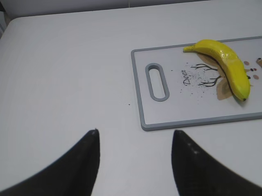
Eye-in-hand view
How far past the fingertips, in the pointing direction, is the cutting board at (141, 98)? Estimated 287 millimeters.
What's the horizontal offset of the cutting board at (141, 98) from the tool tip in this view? 15 millimeters to the right, roughly.
